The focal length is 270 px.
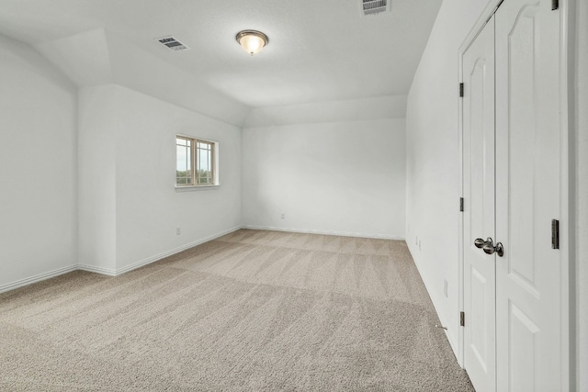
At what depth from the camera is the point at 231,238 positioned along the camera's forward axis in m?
5.51

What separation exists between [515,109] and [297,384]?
1789 millimetres

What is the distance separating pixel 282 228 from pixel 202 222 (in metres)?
1.91

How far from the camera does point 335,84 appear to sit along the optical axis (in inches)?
171

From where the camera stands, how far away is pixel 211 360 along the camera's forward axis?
5.98 feet

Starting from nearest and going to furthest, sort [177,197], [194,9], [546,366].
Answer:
[546,366]
[194,9]
[177,197]

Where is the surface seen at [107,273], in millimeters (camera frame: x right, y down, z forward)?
(-2386, 985, 3441)

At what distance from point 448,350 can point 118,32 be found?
4150mm

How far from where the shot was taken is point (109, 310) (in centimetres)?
251

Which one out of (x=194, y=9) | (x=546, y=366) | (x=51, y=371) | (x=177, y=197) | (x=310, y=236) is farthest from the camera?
(x=310, y=236)

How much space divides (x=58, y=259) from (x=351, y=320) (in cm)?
365

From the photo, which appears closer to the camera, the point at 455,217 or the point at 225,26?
the point at 455,217

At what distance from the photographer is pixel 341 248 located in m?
4.80

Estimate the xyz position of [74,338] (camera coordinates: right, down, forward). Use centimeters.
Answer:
(-168, 109, 207)

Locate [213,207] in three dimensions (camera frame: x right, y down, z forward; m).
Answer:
(-1.62, 0.22, 5.44)

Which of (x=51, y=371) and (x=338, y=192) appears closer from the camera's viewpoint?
(x=51, y=371)

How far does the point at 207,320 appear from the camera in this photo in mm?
2330

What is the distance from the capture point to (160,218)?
13.5 feet

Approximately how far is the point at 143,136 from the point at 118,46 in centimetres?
117

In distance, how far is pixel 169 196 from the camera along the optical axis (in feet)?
14.1

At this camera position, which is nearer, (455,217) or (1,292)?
(455,217)

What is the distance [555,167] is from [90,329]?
3051mm

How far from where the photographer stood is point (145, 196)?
3.86m
